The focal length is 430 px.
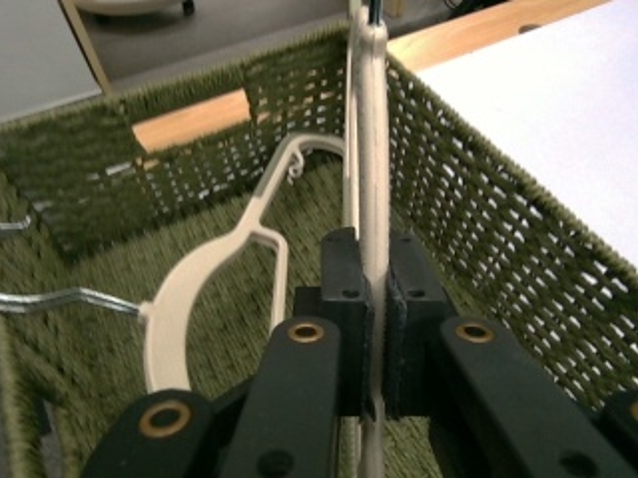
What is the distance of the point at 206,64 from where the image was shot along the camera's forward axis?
1504 millimetres

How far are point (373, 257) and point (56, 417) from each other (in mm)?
186

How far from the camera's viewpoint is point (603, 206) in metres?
0.369

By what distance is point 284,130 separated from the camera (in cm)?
34.9

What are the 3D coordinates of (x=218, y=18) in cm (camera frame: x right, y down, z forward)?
(-39.5, -86.5, 168.3)

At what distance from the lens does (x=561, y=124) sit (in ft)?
1.422

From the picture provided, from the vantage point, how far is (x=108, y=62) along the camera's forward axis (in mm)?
1500

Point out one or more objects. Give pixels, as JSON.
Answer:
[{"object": "cream hanger", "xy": [371, 150]}]

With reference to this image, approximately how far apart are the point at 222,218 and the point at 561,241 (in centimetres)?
23.6

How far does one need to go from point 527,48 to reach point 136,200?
1.568 feet

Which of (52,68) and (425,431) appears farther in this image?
(52,68)

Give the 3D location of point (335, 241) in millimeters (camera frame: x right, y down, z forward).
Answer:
(4, 1, 99)

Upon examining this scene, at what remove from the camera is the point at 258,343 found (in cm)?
28.6

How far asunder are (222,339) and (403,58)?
0.413 metres

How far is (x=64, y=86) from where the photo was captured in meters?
1.228

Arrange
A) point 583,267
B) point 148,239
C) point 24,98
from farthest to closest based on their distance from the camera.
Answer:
1. point 24,98
2. point 148,239
3. point 583,267

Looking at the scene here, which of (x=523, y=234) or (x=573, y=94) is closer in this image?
(x=523, y=234)

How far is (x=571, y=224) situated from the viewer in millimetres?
208
